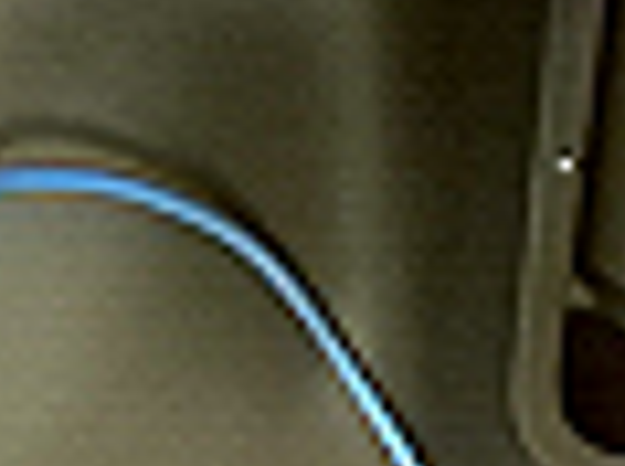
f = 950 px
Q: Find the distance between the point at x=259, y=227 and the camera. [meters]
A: 0.193 m
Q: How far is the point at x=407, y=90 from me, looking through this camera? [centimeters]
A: 18.7 cm
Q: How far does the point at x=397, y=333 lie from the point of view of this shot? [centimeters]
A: 20.5 cm
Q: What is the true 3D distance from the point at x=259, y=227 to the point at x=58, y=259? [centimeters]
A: 3.8 cm
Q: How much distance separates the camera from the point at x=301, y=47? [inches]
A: 7.2 in
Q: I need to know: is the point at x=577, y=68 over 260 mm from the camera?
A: no
